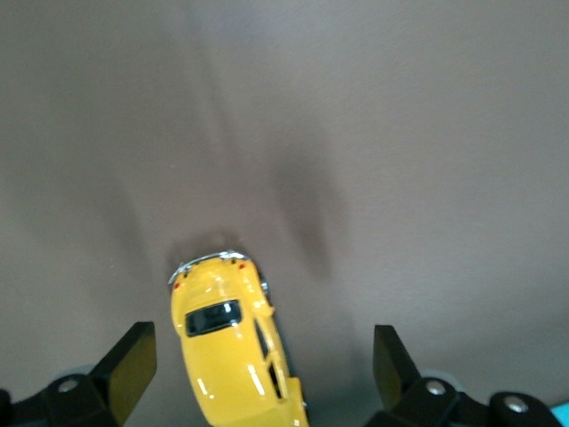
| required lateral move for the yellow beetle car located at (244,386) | Left |
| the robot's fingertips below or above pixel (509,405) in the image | Above |
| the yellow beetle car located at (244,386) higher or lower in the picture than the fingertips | Lower |
